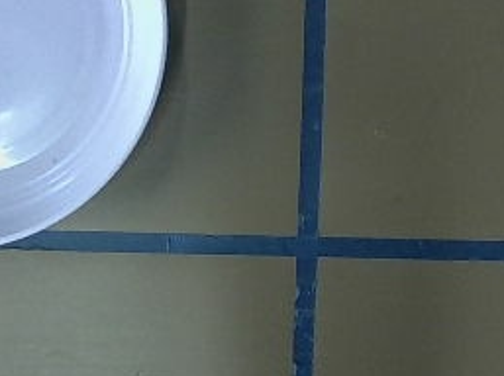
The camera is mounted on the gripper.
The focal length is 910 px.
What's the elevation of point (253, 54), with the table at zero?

It's 0 mm up.

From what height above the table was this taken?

It's 427 mm up.

